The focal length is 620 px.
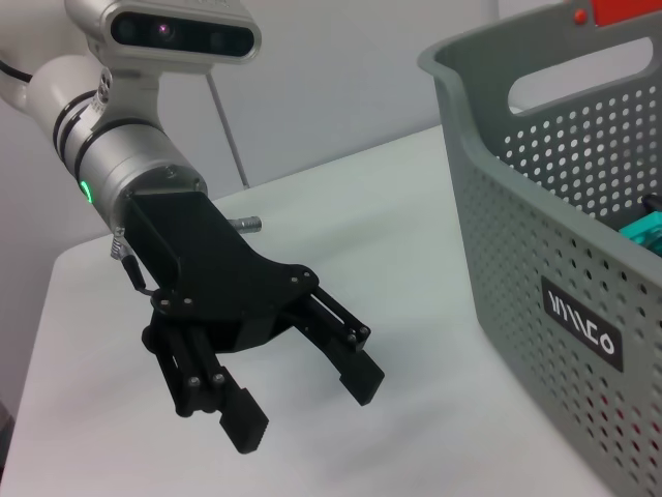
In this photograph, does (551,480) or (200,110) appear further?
(200,110)

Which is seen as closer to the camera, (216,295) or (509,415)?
(216,295)

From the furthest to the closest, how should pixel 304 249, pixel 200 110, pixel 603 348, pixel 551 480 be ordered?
pixel 200 110 → pixel 304 249 → pixel 551 480 → pixel 603 348

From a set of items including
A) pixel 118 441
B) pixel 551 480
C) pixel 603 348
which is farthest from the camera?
pixel 118 441

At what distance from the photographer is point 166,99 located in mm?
697

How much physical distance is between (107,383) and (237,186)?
33.1 centimetres

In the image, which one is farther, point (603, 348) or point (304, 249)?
point (304, 249)

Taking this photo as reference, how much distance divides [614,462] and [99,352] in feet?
1.36

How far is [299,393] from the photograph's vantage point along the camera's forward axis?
43.3 centimetres

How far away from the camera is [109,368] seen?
51.9 cm

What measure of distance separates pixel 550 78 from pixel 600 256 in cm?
53.4

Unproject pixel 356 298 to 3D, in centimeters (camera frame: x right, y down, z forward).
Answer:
(1.6, 3.9, 51.4)

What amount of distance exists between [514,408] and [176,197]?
0.23 metres

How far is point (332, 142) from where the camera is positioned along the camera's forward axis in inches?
30.50

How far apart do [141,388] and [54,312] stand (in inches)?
7.67

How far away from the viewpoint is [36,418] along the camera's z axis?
0.49 m

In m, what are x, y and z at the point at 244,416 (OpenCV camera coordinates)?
(-0.040, 0.071, 0.270)

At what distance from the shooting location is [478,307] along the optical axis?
1.412ft

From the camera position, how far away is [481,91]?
406 mm

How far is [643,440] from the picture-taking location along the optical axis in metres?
0.26

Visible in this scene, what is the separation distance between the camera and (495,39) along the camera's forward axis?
15.51 inches

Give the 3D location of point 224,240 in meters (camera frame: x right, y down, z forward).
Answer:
(-0.058, -0.006, 0.325)

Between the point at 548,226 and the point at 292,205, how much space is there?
0.46 meters
